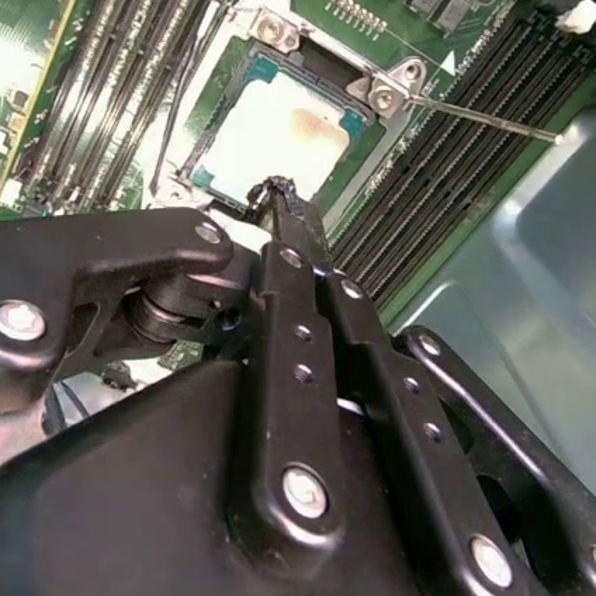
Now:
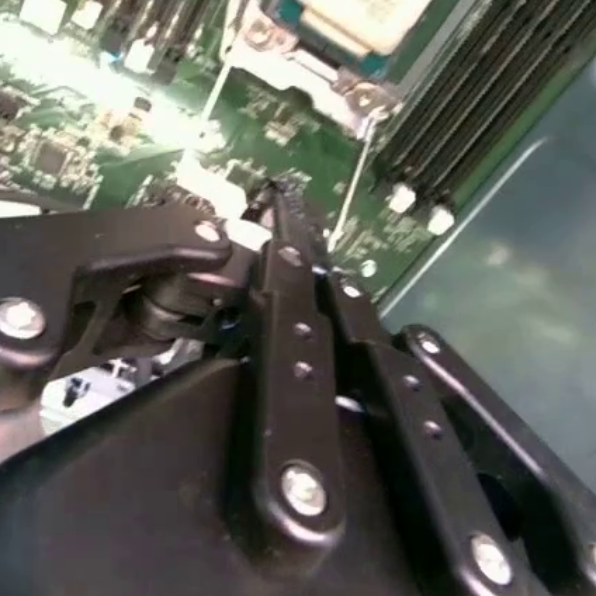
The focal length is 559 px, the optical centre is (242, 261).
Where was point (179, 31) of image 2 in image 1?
[101, 191]
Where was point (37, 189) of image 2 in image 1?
out of view
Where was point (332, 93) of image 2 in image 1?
hidden
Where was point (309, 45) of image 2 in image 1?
[222, 205]
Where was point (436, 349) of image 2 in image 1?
on the gripper
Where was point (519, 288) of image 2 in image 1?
hidden
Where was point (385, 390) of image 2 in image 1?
on the gripper
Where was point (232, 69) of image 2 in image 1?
hidden
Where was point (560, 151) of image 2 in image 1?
[461, 299]
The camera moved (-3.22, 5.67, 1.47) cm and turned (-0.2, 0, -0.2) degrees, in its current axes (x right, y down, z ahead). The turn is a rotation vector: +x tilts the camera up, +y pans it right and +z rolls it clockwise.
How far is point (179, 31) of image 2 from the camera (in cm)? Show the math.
In image 1: (101, 191)
Lens distortion: small
Without the rotation = (101, 191) rotated by (0.2, 0, 0.2) degrees = (101, 189)
Parallax in y = 189 - 31 = 158 px
Pixels from centre = 189 - 261 = -72 px
Depth = (focal length × move down - pixels from centre × move ahead) / parallax = (559 × 5.67 - (-72) × 1.47) / 158 = (3169.53 - (-105.84)) / 158 = 3275.37 / 158 = 20.7 cm
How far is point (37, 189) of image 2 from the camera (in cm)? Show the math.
In image 1: out of view, so can't triangulate
Estimated depth ≈ 23.9 cm
